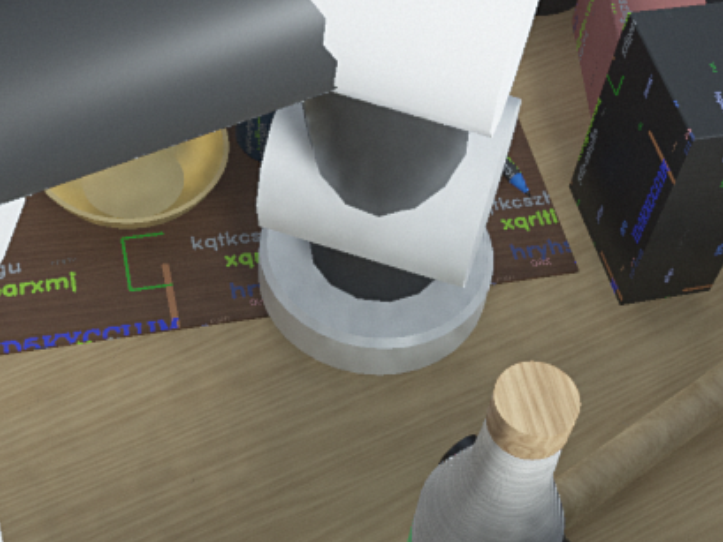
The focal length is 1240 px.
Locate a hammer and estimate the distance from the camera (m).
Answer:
(686, 422), 0.665 m

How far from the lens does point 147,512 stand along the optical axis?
634mm

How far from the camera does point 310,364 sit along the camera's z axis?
2.281 feet

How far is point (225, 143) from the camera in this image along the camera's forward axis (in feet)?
2.422

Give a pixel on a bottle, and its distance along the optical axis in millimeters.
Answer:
(483, 535), 467 millimeters

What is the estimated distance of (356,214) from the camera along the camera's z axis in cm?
60.9

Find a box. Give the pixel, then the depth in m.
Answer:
(677,150), 0.638 m

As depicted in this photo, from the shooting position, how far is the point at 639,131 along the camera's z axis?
26.72 inches

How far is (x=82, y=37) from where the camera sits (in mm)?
399

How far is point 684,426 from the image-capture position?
664mm

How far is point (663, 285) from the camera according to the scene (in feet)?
2.393
